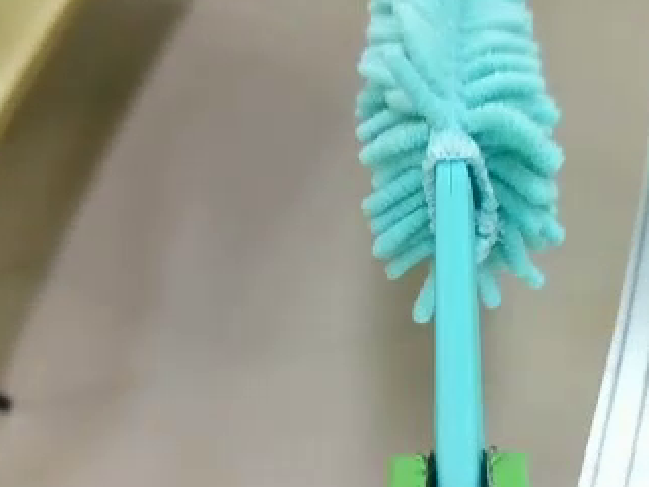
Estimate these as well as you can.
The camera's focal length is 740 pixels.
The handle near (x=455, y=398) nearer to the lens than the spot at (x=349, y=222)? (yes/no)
yes
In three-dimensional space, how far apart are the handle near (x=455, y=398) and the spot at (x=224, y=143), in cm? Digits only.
45.1
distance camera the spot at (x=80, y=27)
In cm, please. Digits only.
63.0
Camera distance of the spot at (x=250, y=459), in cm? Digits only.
47.5
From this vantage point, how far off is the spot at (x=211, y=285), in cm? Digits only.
52.5
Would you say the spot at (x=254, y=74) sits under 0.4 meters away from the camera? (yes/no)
no
